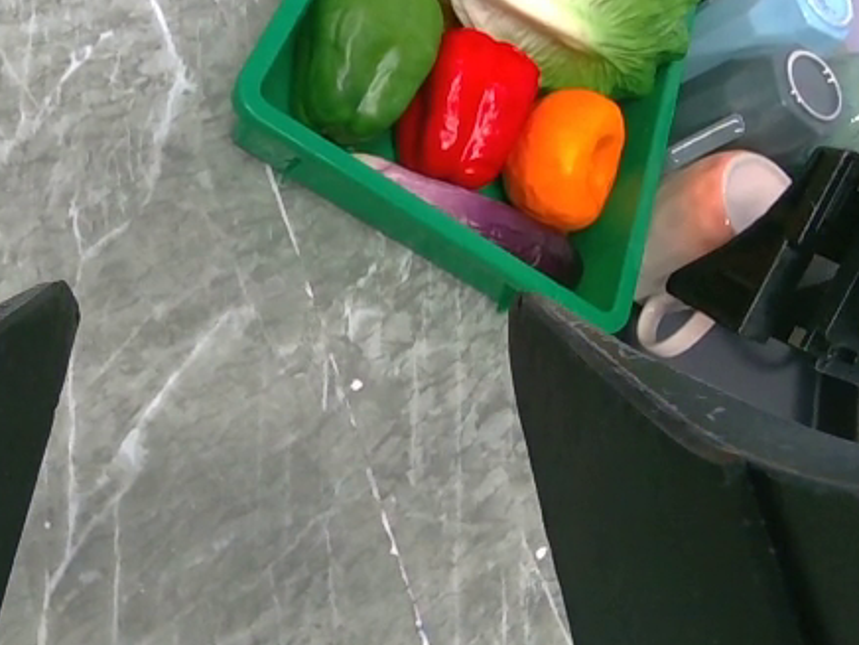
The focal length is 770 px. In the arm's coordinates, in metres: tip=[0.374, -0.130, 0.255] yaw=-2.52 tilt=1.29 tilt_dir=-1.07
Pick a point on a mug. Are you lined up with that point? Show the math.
Mug: pixel (718, 198)
Where the gripper would land if lowered vertically: (100, 428)
Gap right in the image ≈ 0.317 m
Gap up in the image ≈ 0.138 m
Image right, in the arm's axes = (cos(yaw), sin(yaw)) = (cos(-2.52), sin(-2.52)) = (-0.813, -0.582)
Image up, in the arm's axes = (-sin(yaw), cos(yaw)) = (0.582, -0.813)
Move = gap right × image right + gap up × image up = 0.317 × (-0.813, -0.582) + 0.138 × (0.582, -0.813) = (-0.177, -0.297) m
Goal = tip + move = (0.374, -0.130) + (-0.177, -0.297) = (0.197, -0.427) m
Distance to move = √((-0.177)² + (-0.297)²) = 0.346 m
Lined up (within 0.02 m)? 0.346 ≥ 0.02, so no
